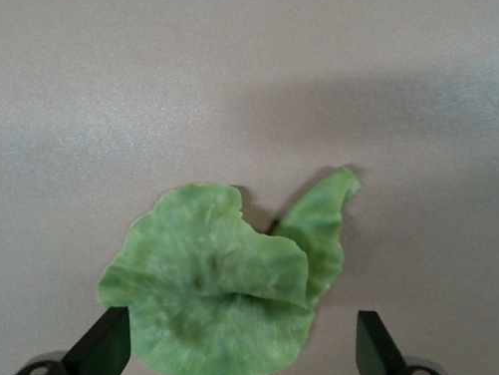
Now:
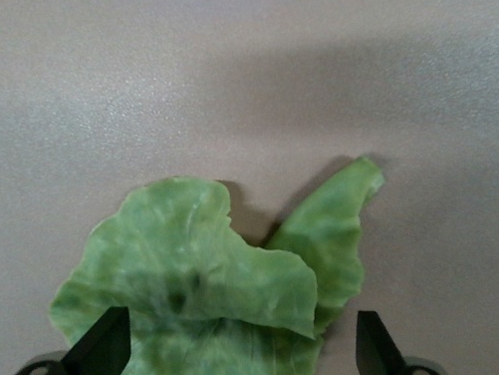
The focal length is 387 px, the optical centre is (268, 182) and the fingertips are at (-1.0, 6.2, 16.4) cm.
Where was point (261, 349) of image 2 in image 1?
[264, 319]
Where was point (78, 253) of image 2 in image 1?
[119, 243]
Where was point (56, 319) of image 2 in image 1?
[101, 295]
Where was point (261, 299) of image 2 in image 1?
[265, 276]
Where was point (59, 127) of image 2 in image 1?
[108, 143]
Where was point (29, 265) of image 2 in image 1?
[80, 253]
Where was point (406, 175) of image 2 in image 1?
[378, 181]
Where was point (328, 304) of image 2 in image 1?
[317, 281]
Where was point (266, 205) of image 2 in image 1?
[269, 205]
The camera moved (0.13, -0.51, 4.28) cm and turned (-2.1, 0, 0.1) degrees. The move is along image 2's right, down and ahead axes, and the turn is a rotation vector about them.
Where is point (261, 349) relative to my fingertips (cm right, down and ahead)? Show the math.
In image 1: (264, 319)
Lens distortion: small
With the camera's turn undone = (264, 319) rotated by (2.1, 0, -0.1) degrees = (264, 303)
Shift in y = 303 − 349 = -46 px
Pixels from centre = 303 − 182 = 121 px
Depth = (focal length × move down − pixels from centre × move ahead) ÷ shift = (387 × (-0.51) − 121 × 4.28) ÷ (-46) = (-197.37 − 517.88) ÷ (-46) = -715.25 ÷ (-46) = 15.5 cm
Right of the camera = (x − centre x) × depth ÷ focal length = (261 − 268) × 15.5 ÷ 387 = -0.3 cm
Down from the camera = (y − centre y) × depth ÷ focal length = (349 − 182) × 15.5 ÷ 387 = 6.7 cm
From the fingertips = (right, down, depth) − fingertips = (-0.3, 6.7, 15.5) − (-1.0, 6.2, 16.4) = (0.7, 0.5, -0.9) cm
Would closing now pinch that exact spot? yes
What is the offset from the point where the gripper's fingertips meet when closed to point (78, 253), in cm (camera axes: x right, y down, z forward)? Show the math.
In image 1: (119, 243)
Lens distortion: small
With the camera's turn undone = (119, 243) rotated by (2.1, 0, -0.1) degrees = (120, 229)
Shift in x = 120 − 78 = 42 px
Pixels from centre = 120 − 268 = -148 px
Depth = (focal length × move right − pixels from centre × move ahead) ÷ shift = (387 × 0.13 − (-148) × 4.28) ÷ 42 = (50.31 − (-633.44)) ÷ 42 = 683.75 ÷ 42 = 16.3 cm
Right of the camera = (x − centre x) × depth ÷ focal length = (78 − 268) × 16.3 ÷ 387 = -8.0 cm
Down from the camera = (y − centre y) × depth ÷ focal length = (253 − 182) × 16.3 ÷ 387 = 3.0 cm
From the fingertips = (right, down, depth) − fingertips = (-8.0, 3.0, 16.3) − (-1.0, 6.2, 16.4) = (-7.0, -3.2, -0.1) cm
Would closing now pinch that exact spot? no
